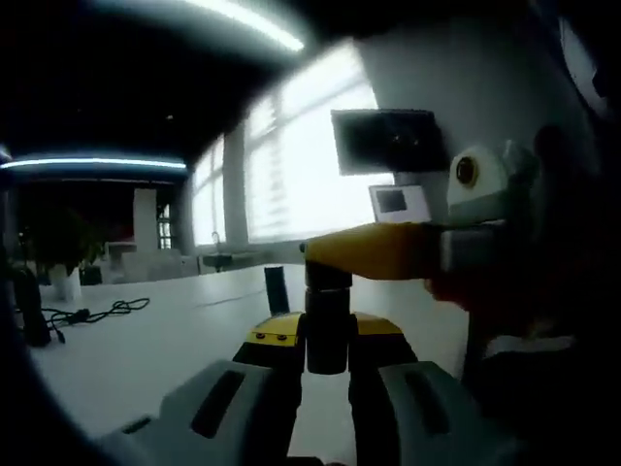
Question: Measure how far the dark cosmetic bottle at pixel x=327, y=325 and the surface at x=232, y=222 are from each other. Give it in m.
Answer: Around 2.699 meters

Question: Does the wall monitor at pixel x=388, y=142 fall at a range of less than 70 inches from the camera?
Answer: Yes

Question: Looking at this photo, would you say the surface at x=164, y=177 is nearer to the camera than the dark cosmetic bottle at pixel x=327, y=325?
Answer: No

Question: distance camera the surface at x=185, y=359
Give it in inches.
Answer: Around 8.0 inches

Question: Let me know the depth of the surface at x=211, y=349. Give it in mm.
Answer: Around 249 millimeters

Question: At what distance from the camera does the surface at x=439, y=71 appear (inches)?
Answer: Around 34.9 inches

